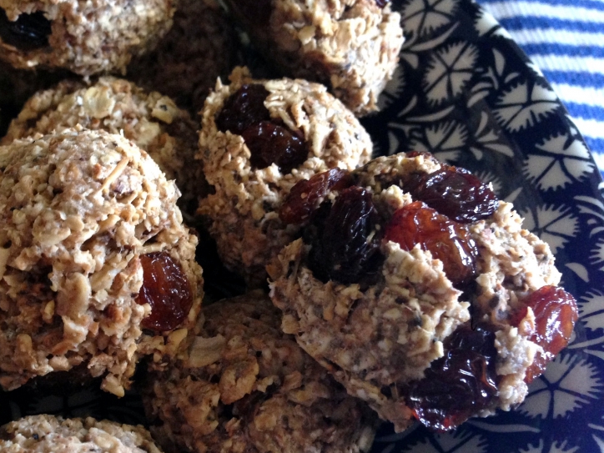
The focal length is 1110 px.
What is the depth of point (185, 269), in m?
0.16
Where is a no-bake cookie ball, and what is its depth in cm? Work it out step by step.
Pixel: (420, 290)
Endpoints: (284, 203), (543, 368)
Size in pixels = √((543 − 284)² + (368 − 203)²) = 307 px
Physical size ≈ 4.1 cm
Distance from the camera = focal length × physical size ÷ size in pixels = 1110 × 4.1 ÷ 307 = 14.8 cm
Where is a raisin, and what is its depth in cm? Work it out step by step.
Pixel: (346, 239)
Endpoints: (334, 280), (359, 188)
Size in pixels = √((359 − 334)² + (280 − 188)²) = 95 px
Physical size ≈ 1.3 cm
Distance from the camera = focal length × physical size ÷ size in pixels = 1110 × 1.3 ÷ 95 = 15.2 cm
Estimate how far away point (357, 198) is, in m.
0.15
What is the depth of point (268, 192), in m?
0.16
